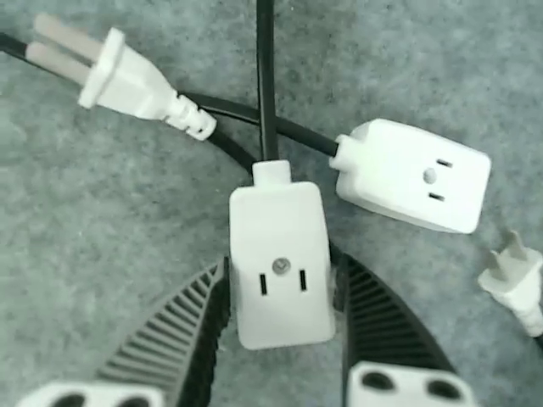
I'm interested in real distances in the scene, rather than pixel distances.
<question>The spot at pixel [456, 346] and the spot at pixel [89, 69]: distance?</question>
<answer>Around 16.8 centimeters.</answer>
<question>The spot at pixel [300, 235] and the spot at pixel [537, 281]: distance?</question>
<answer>Around 11.2 centimeters.</answer>
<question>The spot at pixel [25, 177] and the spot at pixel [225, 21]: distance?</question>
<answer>Around 8.2 centimeters.</answer>
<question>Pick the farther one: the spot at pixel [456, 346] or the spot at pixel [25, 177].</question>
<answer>The spot at pixel [456, 346].</answer>
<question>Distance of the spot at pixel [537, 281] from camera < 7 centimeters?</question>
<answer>No.</answer>
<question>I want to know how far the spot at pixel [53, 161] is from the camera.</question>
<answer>Around 11.9 centimeters.</answer>
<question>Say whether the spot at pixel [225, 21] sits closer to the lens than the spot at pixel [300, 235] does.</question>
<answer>No.</answer>
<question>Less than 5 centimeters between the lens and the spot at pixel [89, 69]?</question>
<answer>No.</answer>
